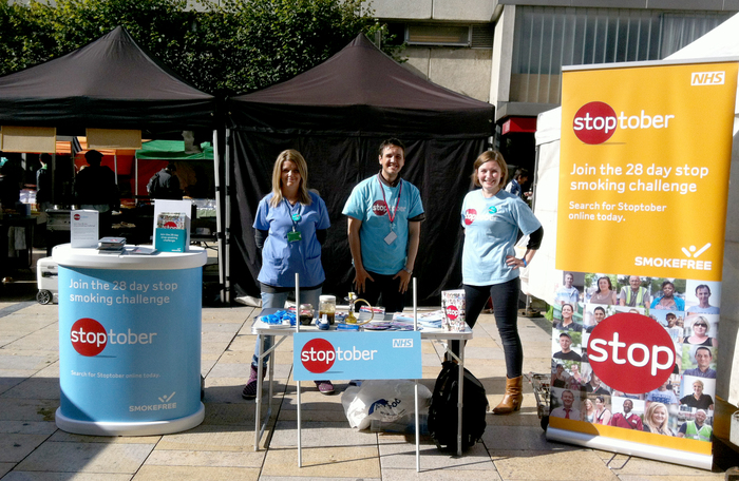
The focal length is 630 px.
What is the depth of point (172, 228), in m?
3.740
